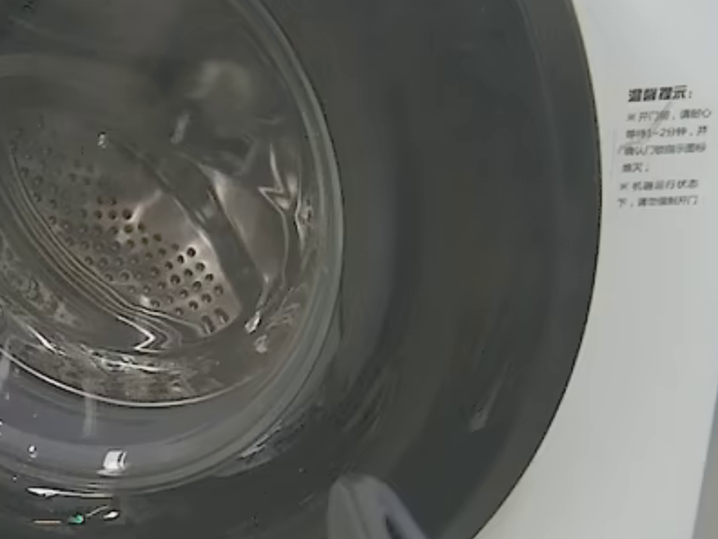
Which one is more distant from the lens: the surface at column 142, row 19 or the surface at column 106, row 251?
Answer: The surface at column 106, row 251.
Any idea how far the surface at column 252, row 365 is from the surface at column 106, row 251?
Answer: 95 millimetres.
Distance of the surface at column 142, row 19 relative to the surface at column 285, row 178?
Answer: 93 millimetres.
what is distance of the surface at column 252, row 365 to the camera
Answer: 442 millimetres.
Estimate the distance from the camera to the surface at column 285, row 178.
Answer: 405 millimetres.
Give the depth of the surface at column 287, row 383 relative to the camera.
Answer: 419 millimetres.
